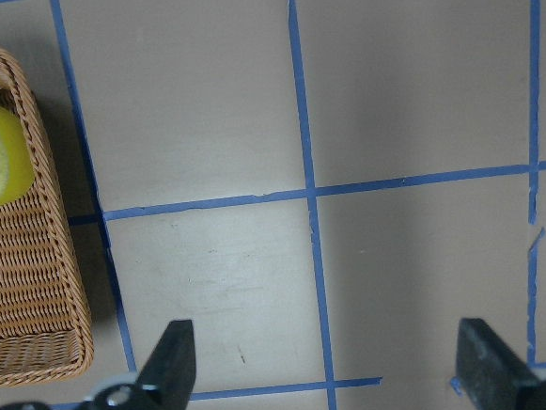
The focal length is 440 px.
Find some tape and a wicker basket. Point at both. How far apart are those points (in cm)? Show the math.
Tape: at (13, 177), depth ≈ 43.1 cm
Wicker basket: at (38, 323), depth ≈ 51.5 cm
Gap in the image plane ≈ 16.4 cm
Depth gap = 51.5 - 43.1 = 8.4 cm
Straight-line distance = √(gap in the image plane² + depth gap²) = √(16.4² + 8.4²) = 18.4 cm
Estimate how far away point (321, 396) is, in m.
0.542
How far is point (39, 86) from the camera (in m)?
0.464
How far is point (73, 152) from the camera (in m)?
0.480
